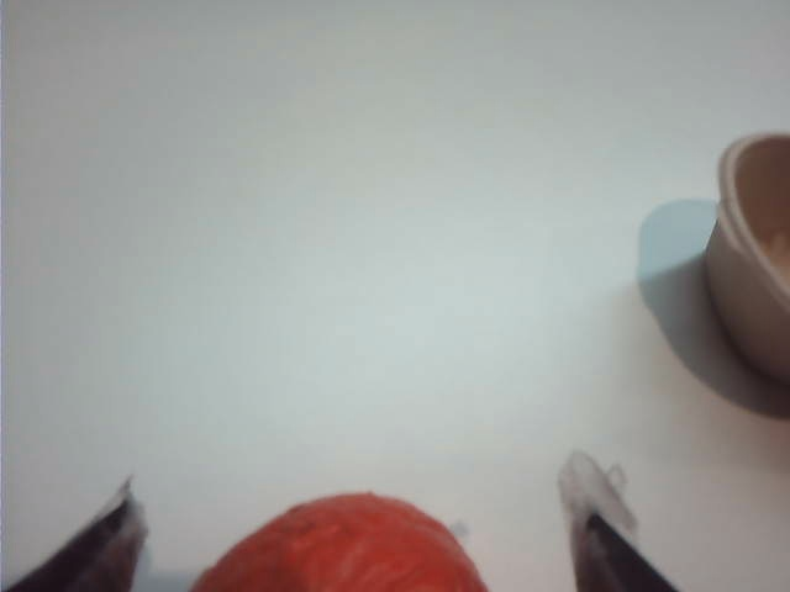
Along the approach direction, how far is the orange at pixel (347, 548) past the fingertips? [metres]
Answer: ~0.007m
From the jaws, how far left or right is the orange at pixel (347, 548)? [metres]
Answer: 0.002m to the left
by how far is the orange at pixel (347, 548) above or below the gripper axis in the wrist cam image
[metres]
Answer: 0.016m down
